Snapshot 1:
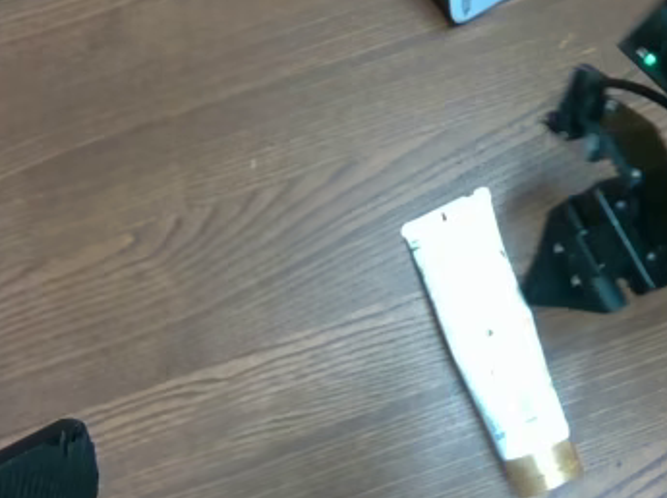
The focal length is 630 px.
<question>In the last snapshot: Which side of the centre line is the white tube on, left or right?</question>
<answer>right</answer>
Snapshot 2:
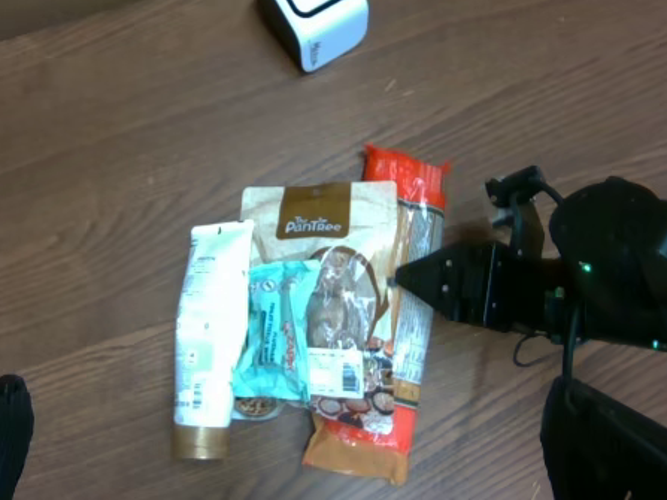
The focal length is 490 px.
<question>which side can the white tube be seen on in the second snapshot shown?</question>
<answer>left</answer>
